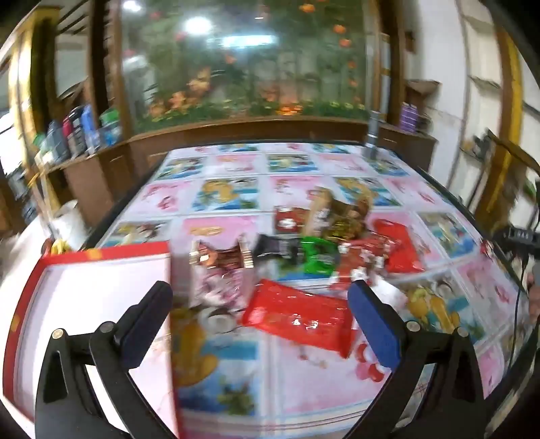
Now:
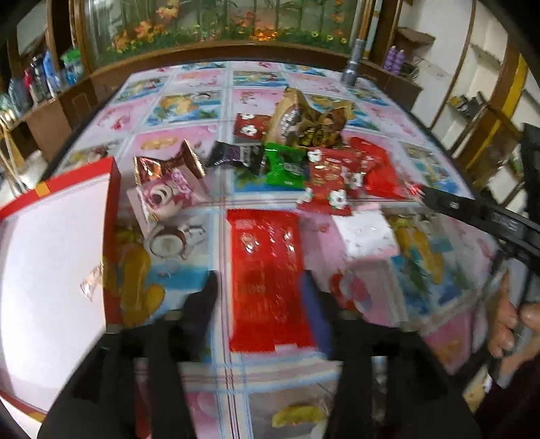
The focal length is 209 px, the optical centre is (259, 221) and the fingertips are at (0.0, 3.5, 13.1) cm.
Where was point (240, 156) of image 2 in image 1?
[282, 250]
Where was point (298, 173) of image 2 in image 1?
[329, 262]
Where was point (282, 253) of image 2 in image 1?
[317, 331]
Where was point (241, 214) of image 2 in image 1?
[284, 301]
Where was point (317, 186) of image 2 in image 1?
[344, 268]
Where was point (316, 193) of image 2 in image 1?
[342, 274]
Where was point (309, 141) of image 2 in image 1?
[339, 233]
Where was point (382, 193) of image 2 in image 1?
[402, 270]
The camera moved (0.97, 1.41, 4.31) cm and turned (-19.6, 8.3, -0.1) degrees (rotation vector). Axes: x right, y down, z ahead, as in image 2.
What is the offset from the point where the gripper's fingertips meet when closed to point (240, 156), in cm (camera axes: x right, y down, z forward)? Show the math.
Match in image 1: (282, 250)
Lens distortion: too large to triangulate
Depth ~ 20.1 cm
Right of the camera ~ -1.9 cm
Down from the camera ~ -6.4 cm
From the fingertips = (right, down, depth) - fingertips = (-1.9, -6.4, 20.1) - (0.0, 3.5, 13.1) = (-1.9, -9.9, 7.0) cm
Between the fingers? no
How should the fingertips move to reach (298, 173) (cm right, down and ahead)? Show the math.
Match in image 1: (329, 262)
Lens distortion: too large to triangulate
Depth ~ 20.4 cm
Right of the camera = (x - centre x) * depth / focal length = (298 - 259) * 20.4 / 209 = 3.8 cm
Down from the camera = (y - centre y) * depth / focal length = (173 - 221) * 20.4 / 209 = -4.7 cm
From the fingertips = (right, down, depth) - fingertips = (3.8, -4.7, 20.4) - (0.0, 3.5, 13.1) = (3.8, -8.2, 7.3) cm
Between the fingers? no
